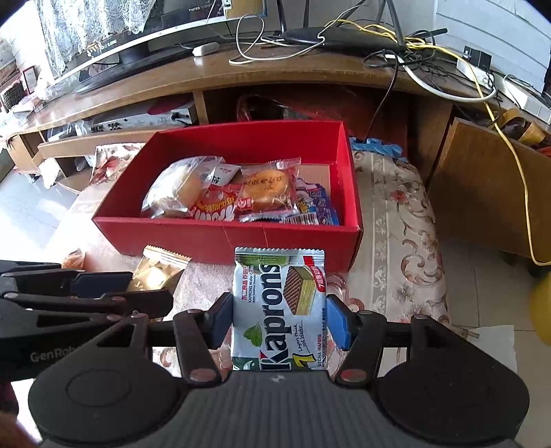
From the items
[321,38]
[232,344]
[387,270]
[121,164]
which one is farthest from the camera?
[121,164]

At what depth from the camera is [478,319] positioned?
0.432 meters

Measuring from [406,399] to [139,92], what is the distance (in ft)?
1.543

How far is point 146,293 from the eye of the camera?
0.141 m

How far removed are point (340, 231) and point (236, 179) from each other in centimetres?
19.8

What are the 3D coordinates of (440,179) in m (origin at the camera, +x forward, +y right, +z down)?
(0.338, 0.257, -0.094)

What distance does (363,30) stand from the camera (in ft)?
1.260

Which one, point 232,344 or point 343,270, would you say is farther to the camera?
point 343,270

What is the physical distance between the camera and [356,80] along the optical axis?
0.290 meters

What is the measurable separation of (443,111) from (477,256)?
1.350 ft

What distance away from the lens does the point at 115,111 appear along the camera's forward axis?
0.460 m

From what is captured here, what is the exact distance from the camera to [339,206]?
29.8 cm

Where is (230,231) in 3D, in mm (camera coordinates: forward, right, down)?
(216, -40, -7)

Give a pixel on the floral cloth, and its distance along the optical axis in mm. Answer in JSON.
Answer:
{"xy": [396, 248], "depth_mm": 261}

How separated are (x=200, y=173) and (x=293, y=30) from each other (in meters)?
0.421

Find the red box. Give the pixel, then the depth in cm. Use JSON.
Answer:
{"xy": [227, 237], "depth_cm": 22.5}

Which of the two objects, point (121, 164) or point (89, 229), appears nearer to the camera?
point (89, 229)

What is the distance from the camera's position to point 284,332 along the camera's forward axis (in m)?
0.131

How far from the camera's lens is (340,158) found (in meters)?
0.314
